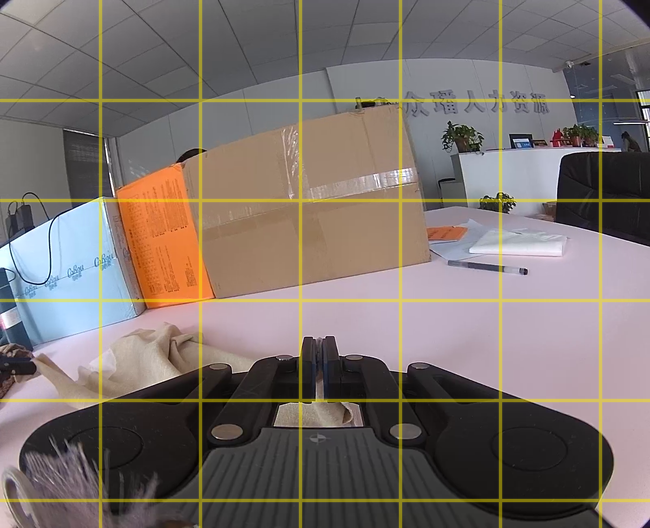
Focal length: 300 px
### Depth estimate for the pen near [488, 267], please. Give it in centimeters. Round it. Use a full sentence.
The pen near [488, 267] has a depth from the camera of 42 cm.

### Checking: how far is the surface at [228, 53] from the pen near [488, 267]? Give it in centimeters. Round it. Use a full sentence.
Taking depth into account, the surface at [228, 53] and the pen near [488, 267] are 353 cm apart.

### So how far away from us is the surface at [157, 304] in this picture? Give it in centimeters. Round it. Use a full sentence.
From the lens, the surface at [157, 304] is about 64 cm away.

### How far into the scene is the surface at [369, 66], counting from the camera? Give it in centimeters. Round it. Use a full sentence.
The surface at [369, 66] is at a depth of 369 cm.

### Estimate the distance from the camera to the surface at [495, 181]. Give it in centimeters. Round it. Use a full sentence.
The range from the camera to the surface at [495, 181] is 261 cm.

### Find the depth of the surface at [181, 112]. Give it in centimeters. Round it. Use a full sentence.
The depth of the surface at [181, 112] is 389 cm.

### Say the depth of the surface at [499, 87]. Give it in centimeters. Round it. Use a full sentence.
Judging by eye, the surface at [499, 87] is 366 cm from the camera.

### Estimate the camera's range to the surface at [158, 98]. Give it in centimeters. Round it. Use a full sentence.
From the viewpoint of this photo, the surface at [158, 98] is 317 cm away.

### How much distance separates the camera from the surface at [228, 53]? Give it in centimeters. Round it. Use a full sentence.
The depth of the surface at [228, 53] is 266 cm.

